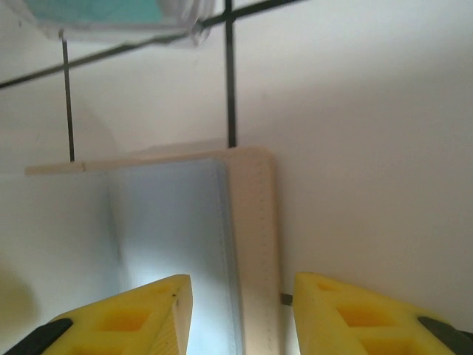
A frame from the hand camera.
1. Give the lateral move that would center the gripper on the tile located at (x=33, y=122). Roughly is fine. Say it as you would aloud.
Left: twelve centimetres.
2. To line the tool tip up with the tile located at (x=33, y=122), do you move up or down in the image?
Up.
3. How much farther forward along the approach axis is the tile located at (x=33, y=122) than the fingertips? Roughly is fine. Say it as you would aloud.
Ten centimetres.
